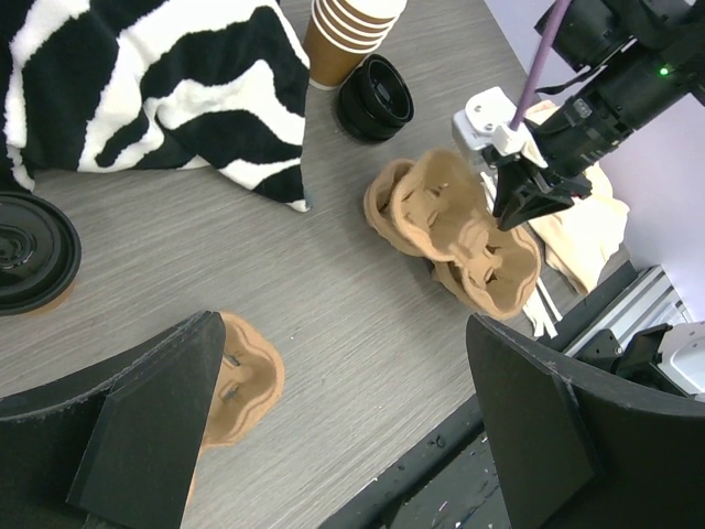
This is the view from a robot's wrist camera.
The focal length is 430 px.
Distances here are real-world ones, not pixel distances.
Distance of the point at (161, 126) relative to the point at (177, 438)?
Answer: The real-world distance between the point at (177, 438) and the point at (161, 126) is approximately 0.346 m.
Quick one: how much further out is the point at (313, 344) than the point at (177, 438)?
Answer: The point at (313, 344) is more remote from the camera than the point at (177, 438) by 0.354 m.
Range to the point at (556, 236)?
Answer: The point at (556, 236) is at a depth of 0.642 m.
